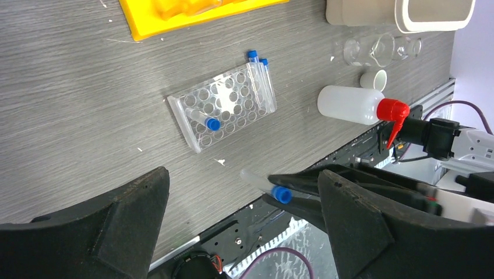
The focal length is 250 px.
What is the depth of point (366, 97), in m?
0.40
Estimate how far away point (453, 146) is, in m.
0.52
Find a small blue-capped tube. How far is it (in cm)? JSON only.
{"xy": [280, 193], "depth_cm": 22.0}
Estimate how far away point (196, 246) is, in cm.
39.7
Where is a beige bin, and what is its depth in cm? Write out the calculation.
Pixel: (419, 15)
Opposite edges: (326, 16), (470, 16)
Apparent size = 470 - 326 = 144 px
Real size ≈ 22.4 cm
Depth = focal length * real size / apparent size = 250 * 22.4 / 144 = 38.9 cm
